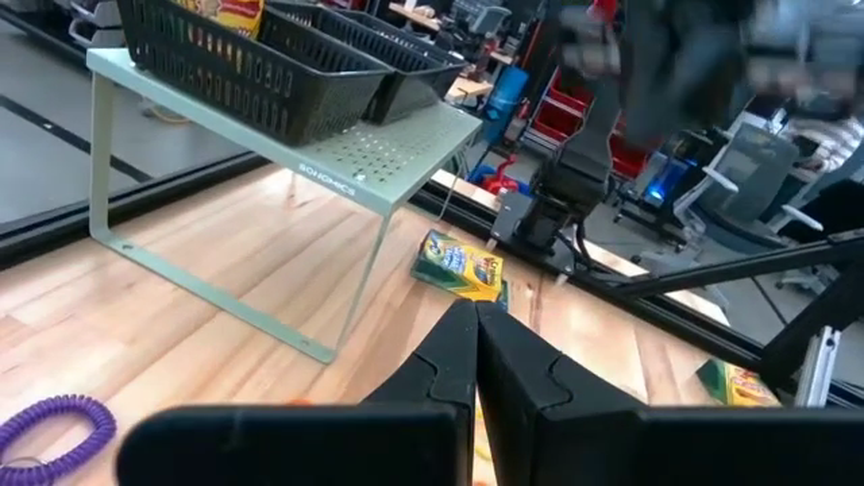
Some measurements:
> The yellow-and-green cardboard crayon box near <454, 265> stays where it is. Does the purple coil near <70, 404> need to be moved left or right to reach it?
right
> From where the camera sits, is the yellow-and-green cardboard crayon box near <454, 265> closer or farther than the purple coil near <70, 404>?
farther
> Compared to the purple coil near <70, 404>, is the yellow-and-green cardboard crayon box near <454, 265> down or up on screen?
up
